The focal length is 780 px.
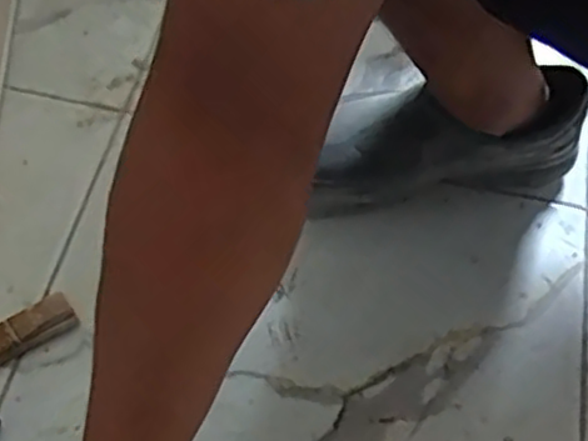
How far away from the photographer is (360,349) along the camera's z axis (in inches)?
22.59

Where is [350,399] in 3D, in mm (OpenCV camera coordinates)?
(41, 128, 551)

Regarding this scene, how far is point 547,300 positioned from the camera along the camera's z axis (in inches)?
24.36

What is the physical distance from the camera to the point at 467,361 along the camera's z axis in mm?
579

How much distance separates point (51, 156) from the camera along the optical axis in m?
0.66

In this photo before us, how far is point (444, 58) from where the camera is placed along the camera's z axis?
1.839 ft

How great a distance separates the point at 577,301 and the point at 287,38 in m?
0.39

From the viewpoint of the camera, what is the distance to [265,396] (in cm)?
54.5

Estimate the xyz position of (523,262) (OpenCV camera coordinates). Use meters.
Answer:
(0.181, 0.035, 0.636)

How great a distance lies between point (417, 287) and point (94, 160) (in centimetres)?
28.6

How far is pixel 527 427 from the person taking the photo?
0.56 metres

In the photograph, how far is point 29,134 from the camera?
2.170 feet

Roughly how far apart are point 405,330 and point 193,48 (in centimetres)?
32.3

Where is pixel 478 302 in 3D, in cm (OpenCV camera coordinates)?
(14.1, 6.5, 61.0)

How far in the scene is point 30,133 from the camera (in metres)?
0.66

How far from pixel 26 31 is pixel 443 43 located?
402 millimetres

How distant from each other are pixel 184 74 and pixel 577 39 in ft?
0.78

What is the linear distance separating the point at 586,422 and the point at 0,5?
0.62 meters
